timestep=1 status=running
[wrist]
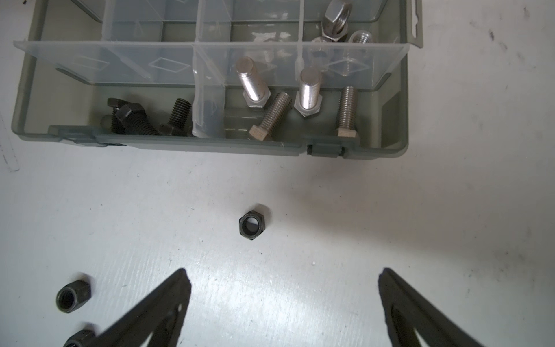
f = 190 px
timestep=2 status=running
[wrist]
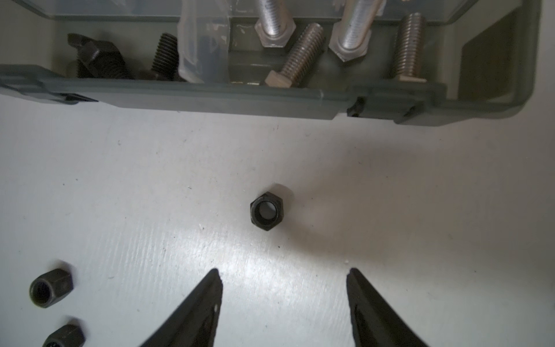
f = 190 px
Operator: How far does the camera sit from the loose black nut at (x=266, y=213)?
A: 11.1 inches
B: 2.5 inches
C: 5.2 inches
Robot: C
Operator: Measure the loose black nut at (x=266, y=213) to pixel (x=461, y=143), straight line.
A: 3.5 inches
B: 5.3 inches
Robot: B
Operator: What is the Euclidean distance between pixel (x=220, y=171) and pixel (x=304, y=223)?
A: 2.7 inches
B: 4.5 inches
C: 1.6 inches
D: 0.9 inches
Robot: A
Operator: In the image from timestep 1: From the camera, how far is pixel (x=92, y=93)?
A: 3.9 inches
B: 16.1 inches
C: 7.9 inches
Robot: C
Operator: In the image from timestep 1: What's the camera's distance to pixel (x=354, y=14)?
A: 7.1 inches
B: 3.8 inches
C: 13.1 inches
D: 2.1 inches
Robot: A
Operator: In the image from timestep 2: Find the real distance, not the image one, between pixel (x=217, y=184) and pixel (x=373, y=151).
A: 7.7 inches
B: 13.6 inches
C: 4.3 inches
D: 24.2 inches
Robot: C
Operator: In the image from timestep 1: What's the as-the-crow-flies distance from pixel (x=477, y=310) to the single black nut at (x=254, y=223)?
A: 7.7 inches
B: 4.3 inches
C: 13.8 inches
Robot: A
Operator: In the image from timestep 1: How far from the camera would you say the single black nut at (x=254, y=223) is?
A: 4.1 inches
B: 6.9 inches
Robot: B
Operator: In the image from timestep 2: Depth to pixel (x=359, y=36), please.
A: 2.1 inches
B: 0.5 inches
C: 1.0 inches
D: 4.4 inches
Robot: D
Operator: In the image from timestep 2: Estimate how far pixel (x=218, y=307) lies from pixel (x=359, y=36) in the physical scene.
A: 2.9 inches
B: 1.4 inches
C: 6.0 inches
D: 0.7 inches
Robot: C
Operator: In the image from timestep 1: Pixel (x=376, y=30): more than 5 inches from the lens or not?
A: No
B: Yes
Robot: B
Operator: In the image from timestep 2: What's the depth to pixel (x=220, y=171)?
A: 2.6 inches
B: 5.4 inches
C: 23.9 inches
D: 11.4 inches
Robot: B
